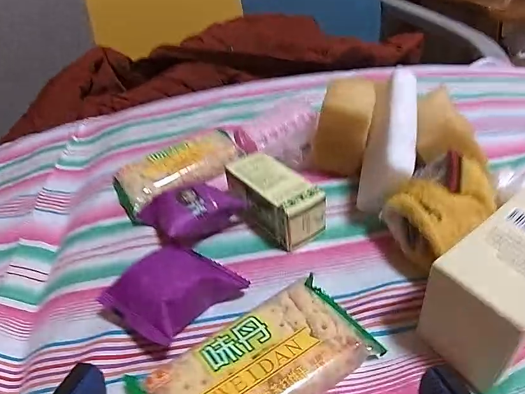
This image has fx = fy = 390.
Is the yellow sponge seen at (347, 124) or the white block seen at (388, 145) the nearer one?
white block
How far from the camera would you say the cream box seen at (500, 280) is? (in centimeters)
14.3
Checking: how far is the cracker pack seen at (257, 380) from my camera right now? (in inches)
6.3
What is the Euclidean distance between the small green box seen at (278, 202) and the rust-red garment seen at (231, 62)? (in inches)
15.9
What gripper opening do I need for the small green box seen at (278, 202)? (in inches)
1.6
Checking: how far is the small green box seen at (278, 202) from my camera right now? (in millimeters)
228
